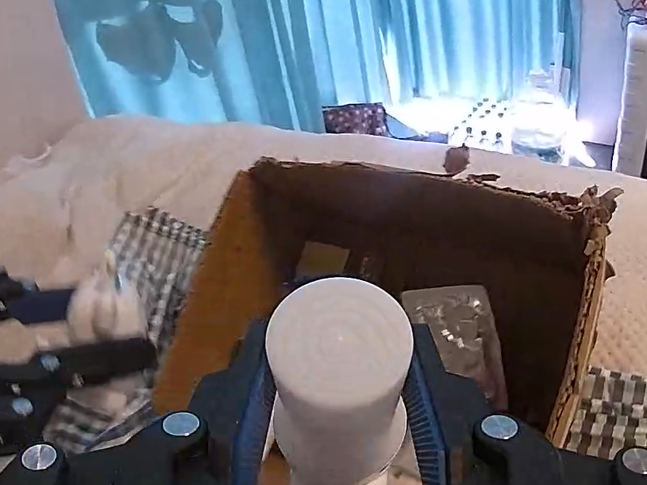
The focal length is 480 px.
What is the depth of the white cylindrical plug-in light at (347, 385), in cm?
10.5
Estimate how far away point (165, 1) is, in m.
1.12
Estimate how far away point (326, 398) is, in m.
0.10
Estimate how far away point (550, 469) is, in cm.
6.5
